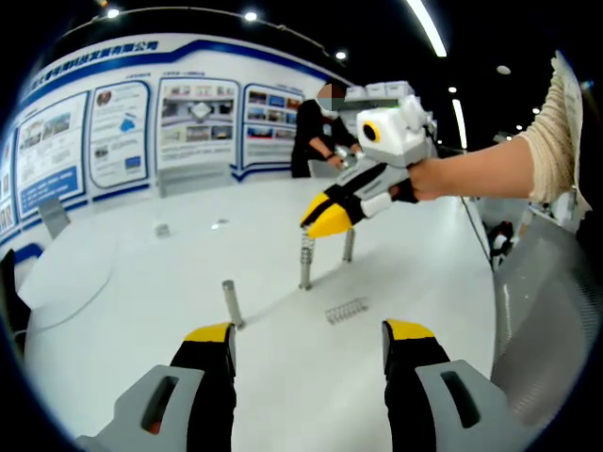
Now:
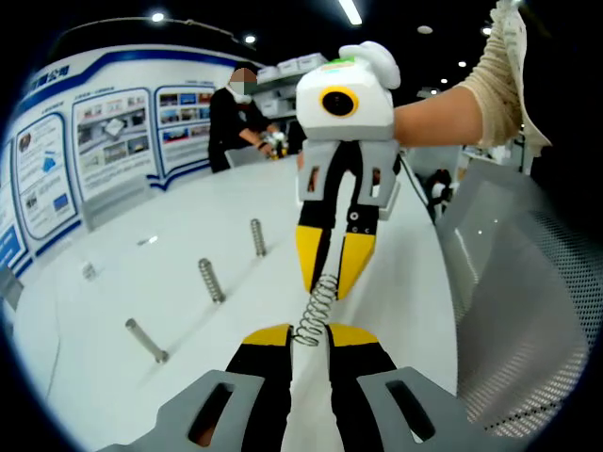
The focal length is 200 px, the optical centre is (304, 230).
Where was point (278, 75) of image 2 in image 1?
[365, 97]
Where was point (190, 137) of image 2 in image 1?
[274, 138]
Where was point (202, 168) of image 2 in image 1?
[280, 169]
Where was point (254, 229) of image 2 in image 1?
[349, 237]
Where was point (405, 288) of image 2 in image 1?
[460, 316]
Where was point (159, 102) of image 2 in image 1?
[248, 97]
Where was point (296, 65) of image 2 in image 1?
[383, 89]
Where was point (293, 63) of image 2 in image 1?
[381, 87]
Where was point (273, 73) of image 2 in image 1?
[361, 94]
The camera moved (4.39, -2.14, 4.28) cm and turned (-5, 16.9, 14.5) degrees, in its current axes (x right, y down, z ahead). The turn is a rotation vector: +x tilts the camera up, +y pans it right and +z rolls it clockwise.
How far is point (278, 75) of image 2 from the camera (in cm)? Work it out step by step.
Same point in image 1: (365, 97)
Lens distortion: too large to triangulate
Estimated depth ≈ 204.8 cm
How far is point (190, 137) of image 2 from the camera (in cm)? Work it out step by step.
Same point in image 1: (274, 138)
Lens distortion: too large to triangulate
Estimated depth ≈ 196.9 cm
